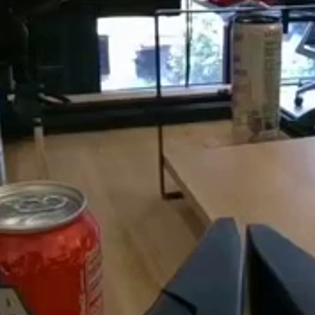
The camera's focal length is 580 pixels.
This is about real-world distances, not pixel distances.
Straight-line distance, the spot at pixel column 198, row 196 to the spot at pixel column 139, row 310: 4.4 inches.
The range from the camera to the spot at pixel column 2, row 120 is 29.1 inches.
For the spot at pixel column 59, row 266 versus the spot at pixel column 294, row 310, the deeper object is the spot at pixel column 59, row 266.
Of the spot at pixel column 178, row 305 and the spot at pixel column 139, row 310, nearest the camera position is the spot at pixel column 178, row 305.
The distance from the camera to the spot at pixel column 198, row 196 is 18.6 inches.
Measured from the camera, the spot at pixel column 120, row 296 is 16.6 inches away.
